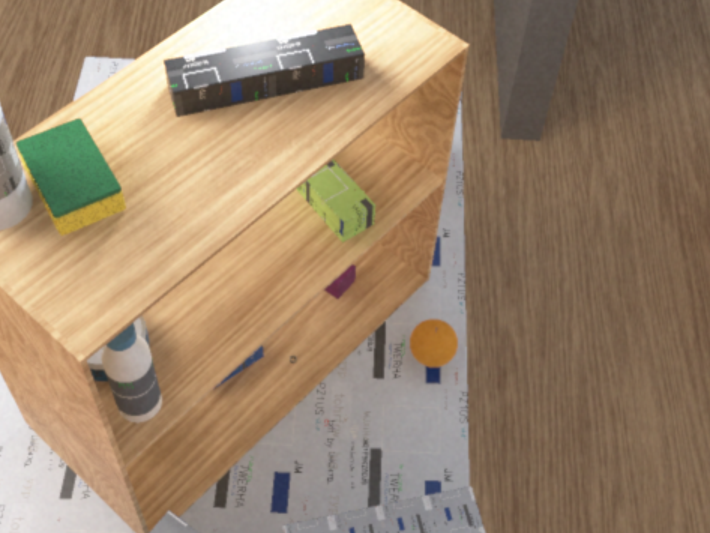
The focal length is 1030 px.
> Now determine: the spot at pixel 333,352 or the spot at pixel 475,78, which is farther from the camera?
the spot at pixel 475,78
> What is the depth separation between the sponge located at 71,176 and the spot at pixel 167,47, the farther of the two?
~0.14 m
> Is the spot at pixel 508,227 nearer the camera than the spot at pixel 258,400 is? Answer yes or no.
no
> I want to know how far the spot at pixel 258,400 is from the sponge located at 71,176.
~0.50 m
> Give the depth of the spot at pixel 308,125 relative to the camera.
~1.01 m
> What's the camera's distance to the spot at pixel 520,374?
~2.08 m
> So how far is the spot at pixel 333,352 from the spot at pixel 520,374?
~0.80 m
